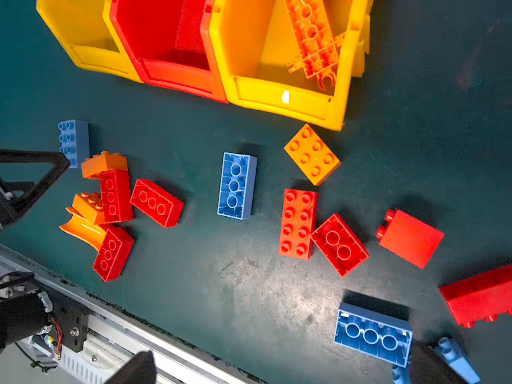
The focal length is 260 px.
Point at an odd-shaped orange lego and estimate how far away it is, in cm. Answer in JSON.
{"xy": [311, 154], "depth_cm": 25.2}
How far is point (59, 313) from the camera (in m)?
0.412
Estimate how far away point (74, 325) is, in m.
0.401
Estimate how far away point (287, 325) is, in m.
0.290
